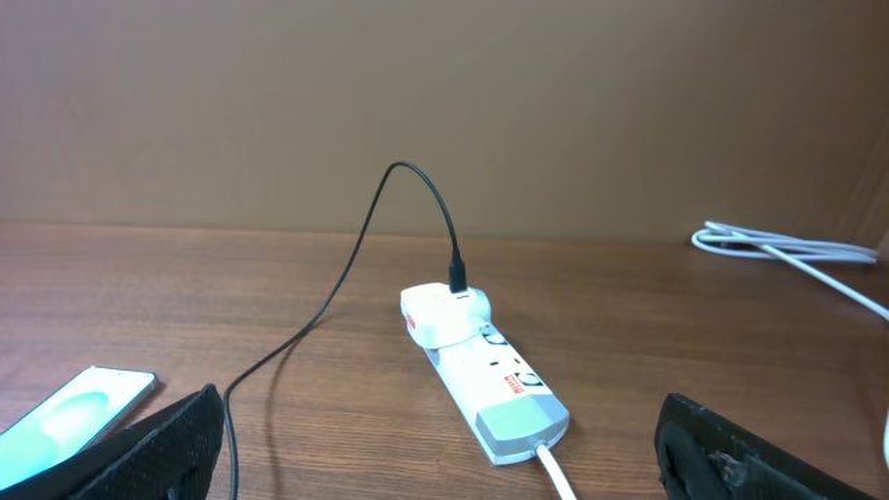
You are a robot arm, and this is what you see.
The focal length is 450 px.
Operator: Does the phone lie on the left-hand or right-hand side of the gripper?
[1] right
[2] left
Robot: 2
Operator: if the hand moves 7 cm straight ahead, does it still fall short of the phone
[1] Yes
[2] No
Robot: 1
